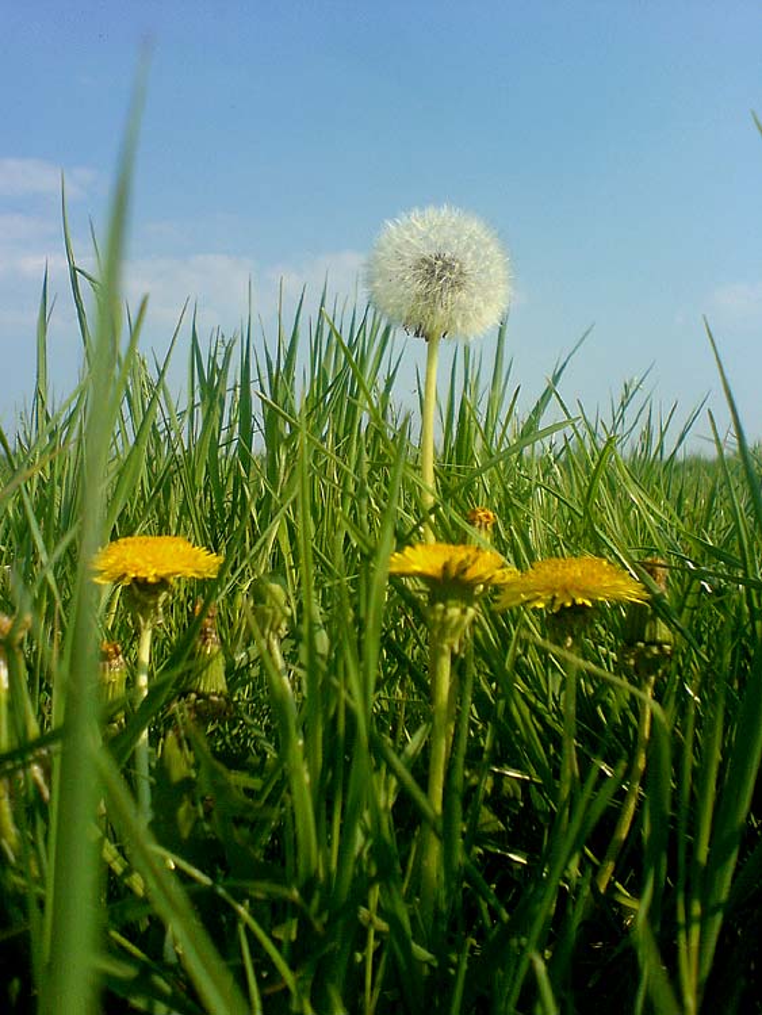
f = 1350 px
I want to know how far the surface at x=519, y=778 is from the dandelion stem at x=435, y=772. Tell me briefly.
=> Approximately 11.8 centimetres.
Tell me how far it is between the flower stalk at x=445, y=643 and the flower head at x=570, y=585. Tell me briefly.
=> That's roughly 6.6 centimetres.
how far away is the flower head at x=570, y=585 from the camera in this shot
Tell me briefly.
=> About 43.5 centimetres.
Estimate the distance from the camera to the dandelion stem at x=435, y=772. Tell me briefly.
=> Around 38.0 centimetres.
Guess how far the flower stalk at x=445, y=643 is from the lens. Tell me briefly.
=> That's 38.7 centimetres.
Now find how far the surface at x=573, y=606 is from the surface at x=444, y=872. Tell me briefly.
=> I'd say 10.8 centimetres.
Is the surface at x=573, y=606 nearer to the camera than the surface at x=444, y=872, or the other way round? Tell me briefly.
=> The surface at x=444, y=872 sits closer.
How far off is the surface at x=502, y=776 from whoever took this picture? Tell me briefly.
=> That's 48.5 centimetres.
